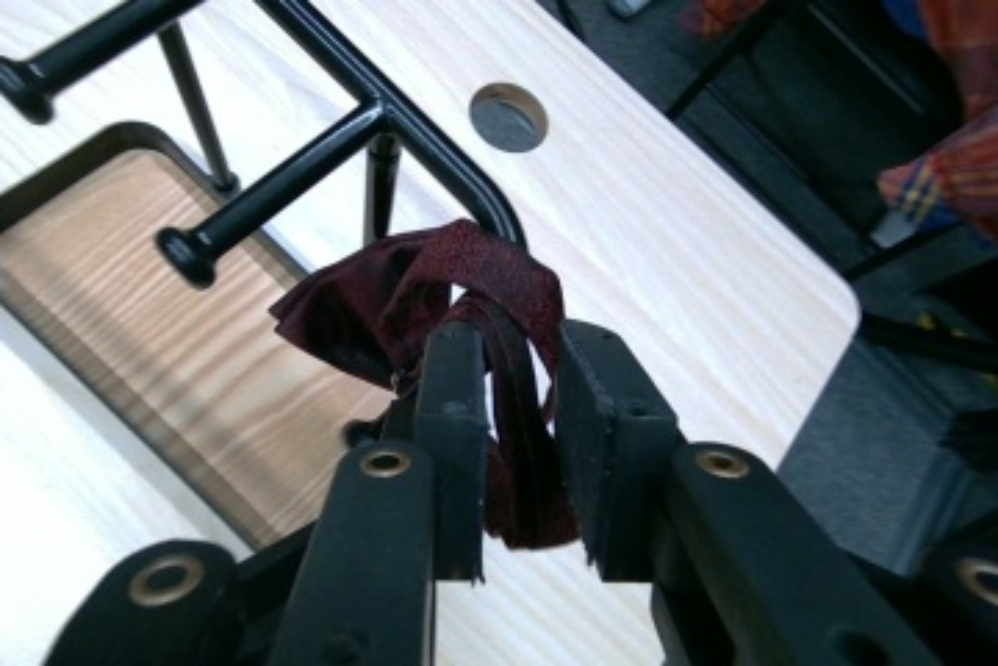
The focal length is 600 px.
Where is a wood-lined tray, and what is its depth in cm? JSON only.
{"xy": [228, 400], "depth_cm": 27.1}
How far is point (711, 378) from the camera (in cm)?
34.4
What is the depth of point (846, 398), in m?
1.121
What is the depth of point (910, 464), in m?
1.108
